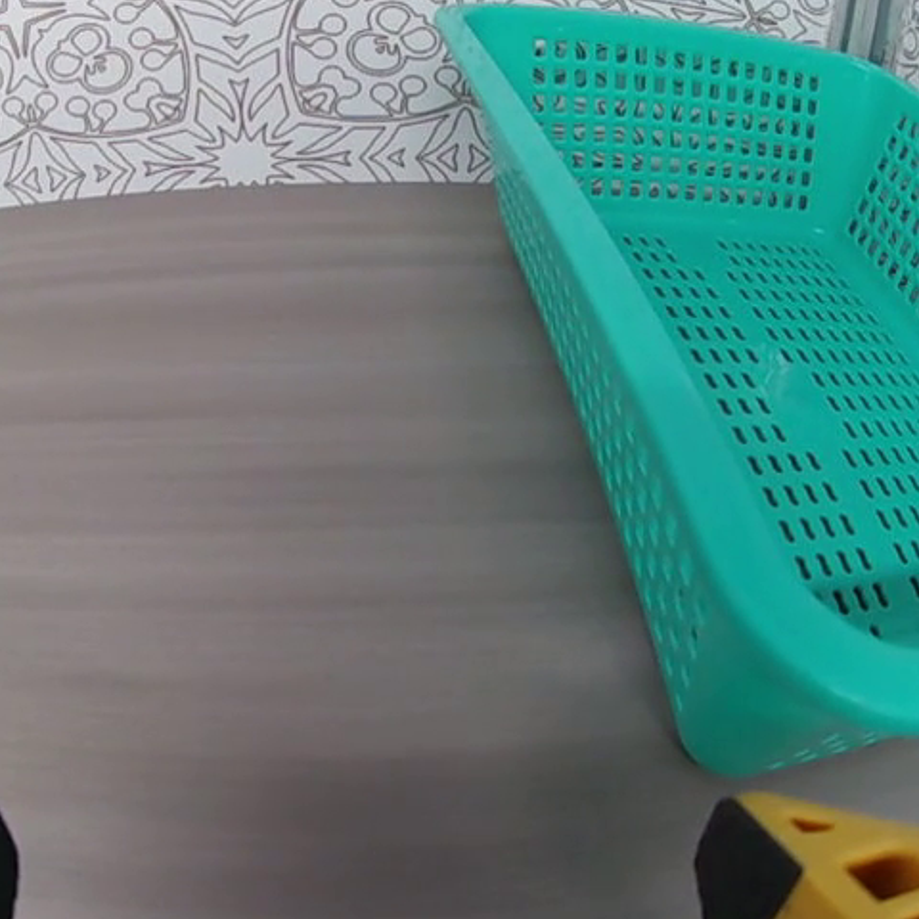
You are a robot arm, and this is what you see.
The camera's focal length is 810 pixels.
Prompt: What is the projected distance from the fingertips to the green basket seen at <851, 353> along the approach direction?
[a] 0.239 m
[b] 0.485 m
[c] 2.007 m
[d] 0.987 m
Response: a

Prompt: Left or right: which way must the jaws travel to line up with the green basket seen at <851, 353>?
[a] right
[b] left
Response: a

